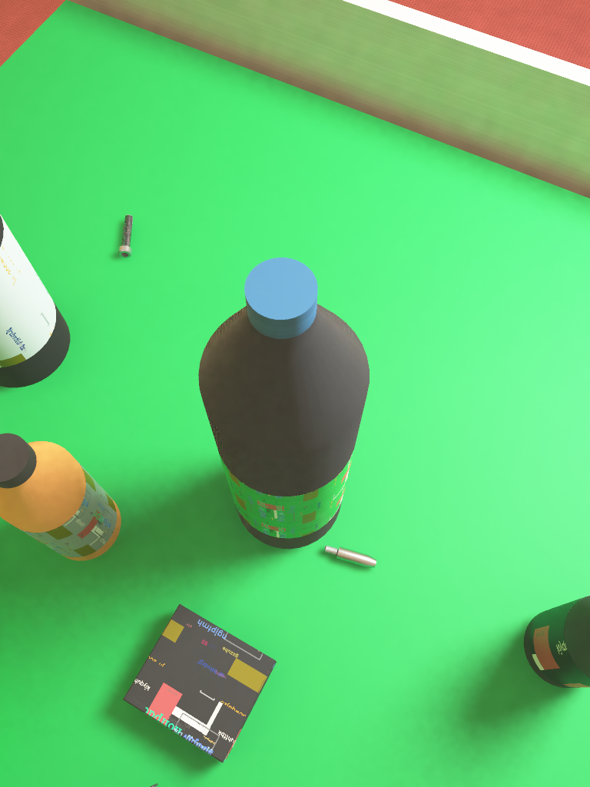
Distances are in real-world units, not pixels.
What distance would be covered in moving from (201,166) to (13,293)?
11.03 inches

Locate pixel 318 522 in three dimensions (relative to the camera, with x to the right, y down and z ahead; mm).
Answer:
(17, 92, 484)

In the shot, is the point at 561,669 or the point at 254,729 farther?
the point at 254,729

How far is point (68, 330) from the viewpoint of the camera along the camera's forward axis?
622 mm

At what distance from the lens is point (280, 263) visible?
280 mm

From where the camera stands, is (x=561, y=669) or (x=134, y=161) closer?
(x=561, y=669)

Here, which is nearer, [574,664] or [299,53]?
[574,664]

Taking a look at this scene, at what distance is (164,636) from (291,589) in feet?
0.335

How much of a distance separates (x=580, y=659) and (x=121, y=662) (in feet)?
1.054

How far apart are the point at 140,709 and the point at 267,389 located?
29.1 cm

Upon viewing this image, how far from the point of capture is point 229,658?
0.483 m

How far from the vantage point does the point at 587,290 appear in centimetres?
64.1

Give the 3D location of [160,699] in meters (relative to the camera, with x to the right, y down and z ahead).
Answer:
(-0.094, 0.214, 0.472)

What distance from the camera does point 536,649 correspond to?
0.484 metres

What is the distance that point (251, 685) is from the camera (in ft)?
1.560

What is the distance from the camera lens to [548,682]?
0.497 m

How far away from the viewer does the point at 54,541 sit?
47.0 centimetres
